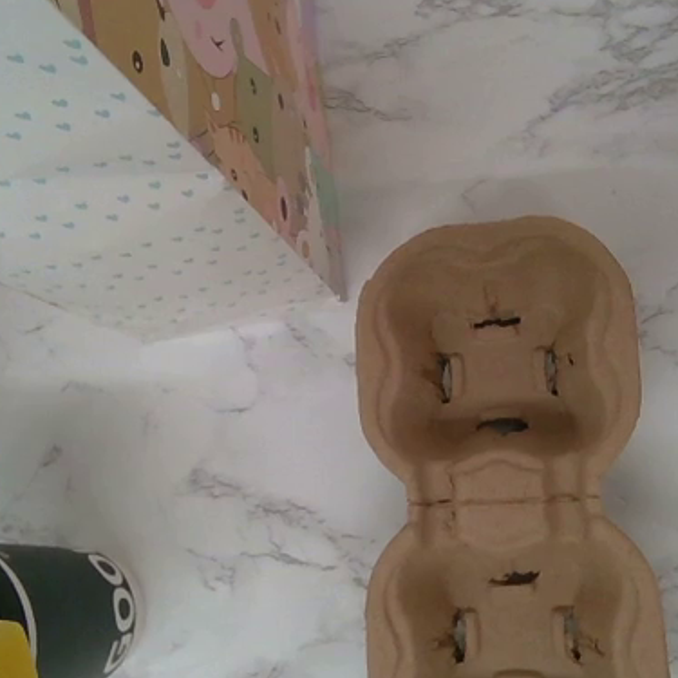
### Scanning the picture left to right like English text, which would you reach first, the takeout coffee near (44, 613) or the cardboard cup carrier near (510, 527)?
the takeout coffee

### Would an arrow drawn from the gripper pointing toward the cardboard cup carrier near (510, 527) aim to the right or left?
right

